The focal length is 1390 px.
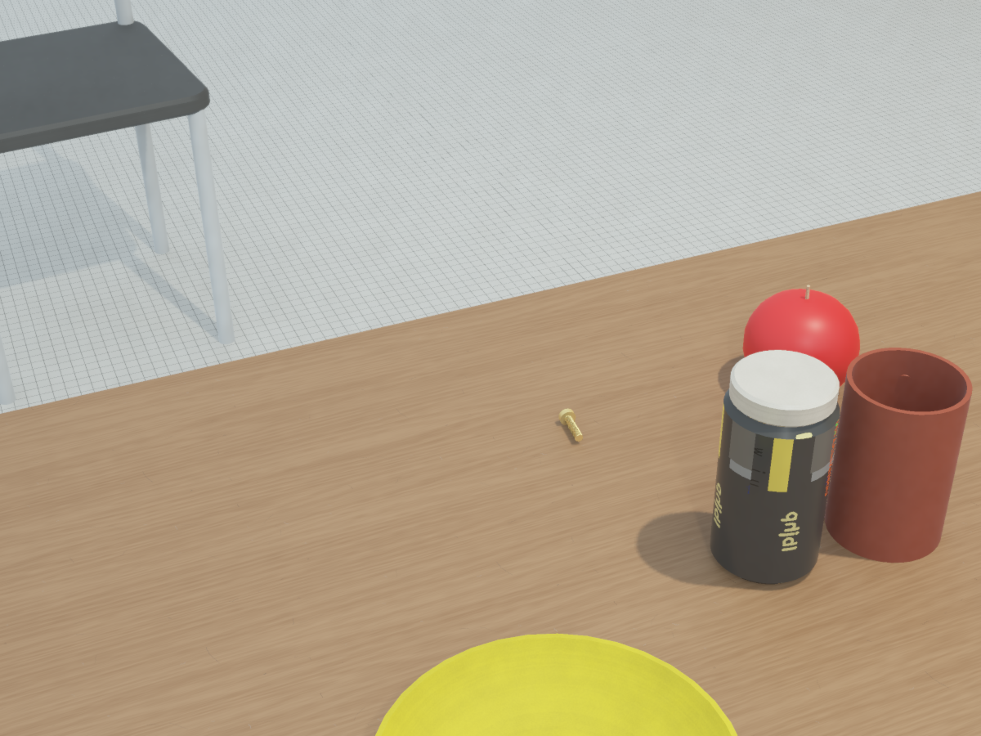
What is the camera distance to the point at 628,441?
0.969 meters

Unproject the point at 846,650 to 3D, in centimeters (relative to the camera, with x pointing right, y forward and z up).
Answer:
(20.4, 79.6, -16.2)

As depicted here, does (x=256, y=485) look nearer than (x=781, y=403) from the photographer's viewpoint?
No

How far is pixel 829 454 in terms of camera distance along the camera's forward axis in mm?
798

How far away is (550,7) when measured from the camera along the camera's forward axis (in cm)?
390.9

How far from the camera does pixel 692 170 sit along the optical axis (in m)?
3.000

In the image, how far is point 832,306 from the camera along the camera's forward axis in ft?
3.204

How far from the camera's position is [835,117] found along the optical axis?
3.233 metres

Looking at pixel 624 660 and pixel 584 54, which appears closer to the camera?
pixel 624 660

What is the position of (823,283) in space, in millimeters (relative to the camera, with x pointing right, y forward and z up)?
(276, 1151, 70)

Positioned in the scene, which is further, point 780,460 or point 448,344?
point 448,344

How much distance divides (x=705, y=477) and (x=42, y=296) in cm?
192.2

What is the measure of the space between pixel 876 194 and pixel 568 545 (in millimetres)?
2205

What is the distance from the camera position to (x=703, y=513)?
0.901m

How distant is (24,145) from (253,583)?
4.678ft

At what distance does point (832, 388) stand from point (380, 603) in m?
0.294

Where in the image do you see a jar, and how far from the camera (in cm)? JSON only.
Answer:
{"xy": [774, 466], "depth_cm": 78.8}

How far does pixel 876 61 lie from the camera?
3.528m
